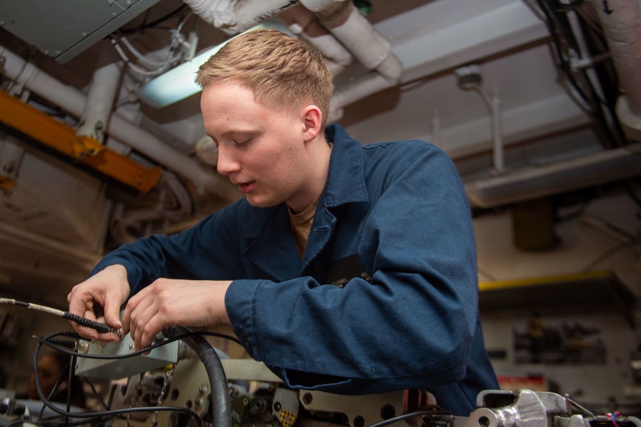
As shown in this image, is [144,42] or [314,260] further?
[144,42]

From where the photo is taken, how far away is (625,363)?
336 cm

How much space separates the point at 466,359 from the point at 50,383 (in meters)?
2.45

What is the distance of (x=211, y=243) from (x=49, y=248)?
9.07 ft

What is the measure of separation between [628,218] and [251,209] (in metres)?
3.36

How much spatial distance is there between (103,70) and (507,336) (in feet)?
11.3

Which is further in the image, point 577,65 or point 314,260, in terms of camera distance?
point 577,65

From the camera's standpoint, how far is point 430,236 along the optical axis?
0.85 metres

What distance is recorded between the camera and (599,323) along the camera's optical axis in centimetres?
351

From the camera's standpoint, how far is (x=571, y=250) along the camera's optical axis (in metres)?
3.80

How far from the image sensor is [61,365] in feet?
8.87

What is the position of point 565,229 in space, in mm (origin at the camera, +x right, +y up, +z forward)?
(1977, -129, 3891)

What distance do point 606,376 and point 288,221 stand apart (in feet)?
10.3

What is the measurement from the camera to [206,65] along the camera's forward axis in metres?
1.13

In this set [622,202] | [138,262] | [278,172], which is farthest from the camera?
[622,202]

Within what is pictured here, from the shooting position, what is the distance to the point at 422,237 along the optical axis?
33.2 inches

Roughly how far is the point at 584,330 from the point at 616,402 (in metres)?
0.52

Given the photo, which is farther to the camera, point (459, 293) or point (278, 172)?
point (278, 172)

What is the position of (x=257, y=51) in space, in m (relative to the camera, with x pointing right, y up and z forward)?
(-0.14, 0.37, 1.11)

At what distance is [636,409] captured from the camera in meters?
2.82

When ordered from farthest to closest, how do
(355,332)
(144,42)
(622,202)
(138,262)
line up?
1. (622,202)
2. (144,42)
3. (138,262)
4. (355,332)

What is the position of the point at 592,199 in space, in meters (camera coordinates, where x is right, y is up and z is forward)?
(2.16, 0.11, 3.84)

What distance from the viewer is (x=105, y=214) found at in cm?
419
